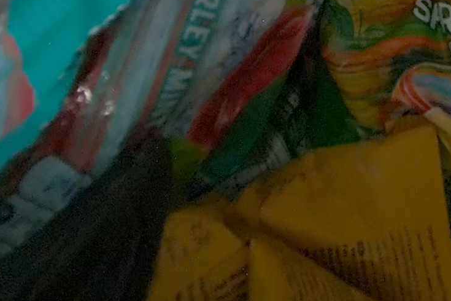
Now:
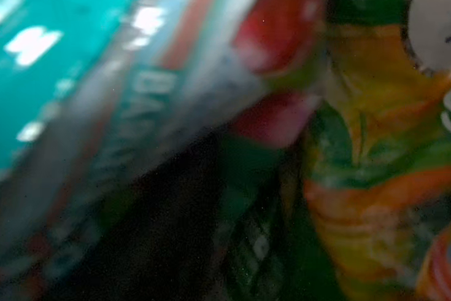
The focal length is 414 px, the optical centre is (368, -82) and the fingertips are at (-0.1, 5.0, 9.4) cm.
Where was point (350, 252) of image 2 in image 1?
[351, 80]
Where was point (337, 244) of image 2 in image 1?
[342, 77]
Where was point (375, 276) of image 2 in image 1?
[365, 92]
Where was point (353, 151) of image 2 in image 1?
[355, 29]
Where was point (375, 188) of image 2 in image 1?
[368, 49]
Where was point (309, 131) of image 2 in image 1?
[325, 17]
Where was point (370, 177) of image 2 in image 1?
[365, 44]
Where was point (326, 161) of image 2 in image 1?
[337, 35]
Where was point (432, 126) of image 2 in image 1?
[407, 16]
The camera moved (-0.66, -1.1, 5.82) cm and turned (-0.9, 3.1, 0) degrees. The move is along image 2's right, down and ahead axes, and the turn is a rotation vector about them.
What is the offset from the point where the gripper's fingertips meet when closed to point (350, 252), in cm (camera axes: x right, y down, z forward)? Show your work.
In image 1: (351, 80)
Lens distortion: small
Corrected for the turn = (351, 80) rotated by (0.9, -3.1, 0) degrees = (329, 73)
Disparity in y = 73 − 252 = -179 px
Pixels from centre = 73 − (-82) = 155 px
Depth = (focal length × move down − pixels from centre × move ahead) / disparity = (414 × (-1.1) − 155 × 5.82) / (-179) = (-455.4 − 902.1) / (-179) = -1357.5 / (-179) = 7.6 cm
Right of the camera ≈ -0.3 cm
Down from the camera ≈ 5.7 cm
Offset = (right, down, depth) − fingertips = (-0.3, 5.7, 7.6) − (-0.1, 5.0, 9.4) = (-0.2, 0.7, -1.8) cm
Between the fingers? yes
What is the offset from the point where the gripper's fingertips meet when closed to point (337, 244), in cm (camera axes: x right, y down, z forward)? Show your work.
In image 1: (342, 77)
Lens distortion: small
Corrected for the turn = (342, 77) rotated by (0.9, -3.1, 0) degrees = (320, 70)
Disparity in y = 70 − 244 = -174 px
Pixels from centre = 70 − (-82) = 152 px
Depth = (focal length × move down − pixels from centre × move ahead) / disparity = (414 × (-1.1) − 152 × 5.82) / (-174) = (-455.4 − 884.64) / (-174) = -1340.04 / (-174) = 7.7 cm
Right of the camera ≈ -0.6 cm
Down from the camera ≈ 5.7 cm
Offset = (right, down, depth) − fingertips = (-0.6, 5.7, 7.7) − (-0.1, 5.0, 9.4) = (-0.5, 0.7, -1.7) cm
Between the fingers? yes
